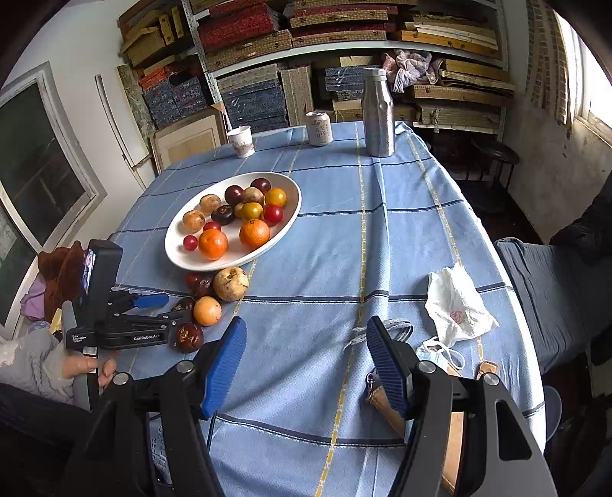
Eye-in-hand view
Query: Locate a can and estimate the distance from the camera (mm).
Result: [319, 128], 535 mm
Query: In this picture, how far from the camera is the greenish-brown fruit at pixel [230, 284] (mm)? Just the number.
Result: 282
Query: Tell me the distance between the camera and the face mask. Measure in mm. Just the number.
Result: 180
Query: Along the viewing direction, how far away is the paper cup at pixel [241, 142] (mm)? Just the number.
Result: 589
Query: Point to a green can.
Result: can't see any green can
